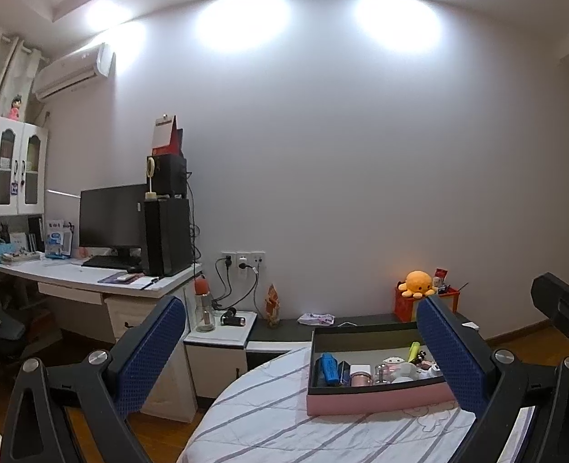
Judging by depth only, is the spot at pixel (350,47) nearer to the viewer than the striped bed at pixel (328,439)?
Nope
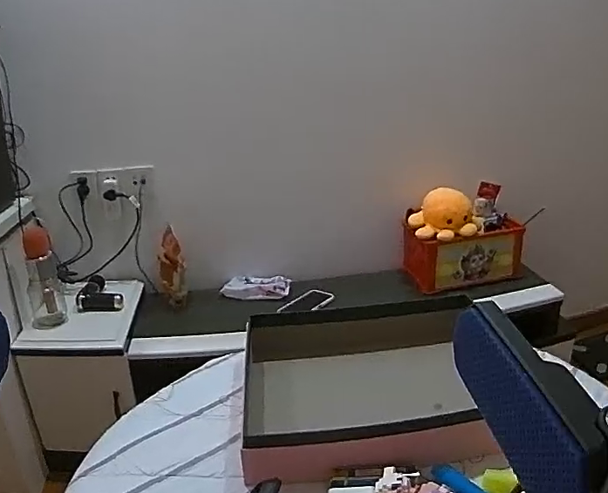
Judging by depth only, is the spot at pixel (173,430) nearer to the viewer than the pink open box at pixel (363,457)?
Nope
